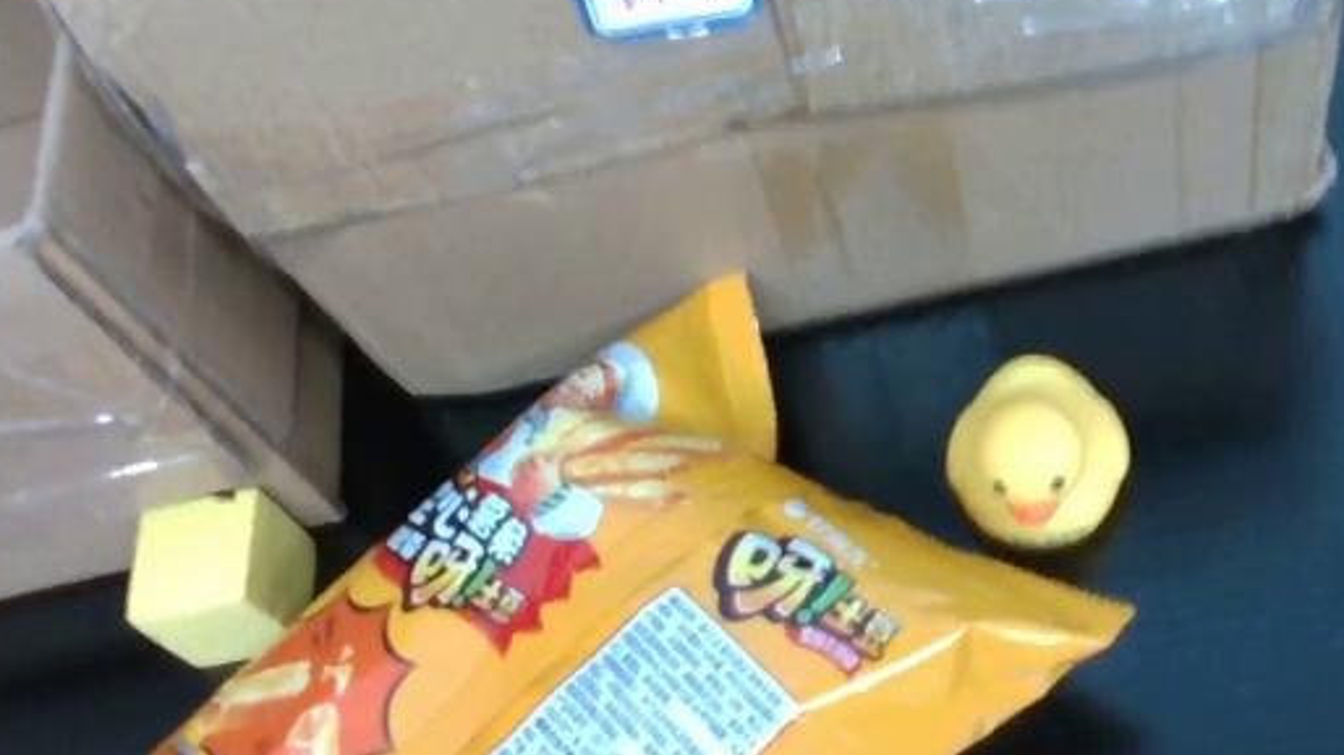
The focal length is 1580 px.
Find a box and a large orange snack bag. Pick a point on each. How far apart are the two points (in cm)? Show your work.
Box: at (424, 30), depth ≈ 34.7 cm
Large orange snack bag: at (634, 680), depth ≈ 35.5 cm
Offset in the image plane ≈ 15.0 cm
Depth offset = 35.5 - 34.7 = 0.8 cm
Total distance = √(offset in the image plane² + depth offset²) = √(15.0² + 0.8²) = 15.0 cm
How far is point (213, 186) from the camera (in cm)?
38.3
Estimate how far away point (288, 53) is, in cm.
34.9
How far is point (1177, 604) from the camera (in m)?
0.410
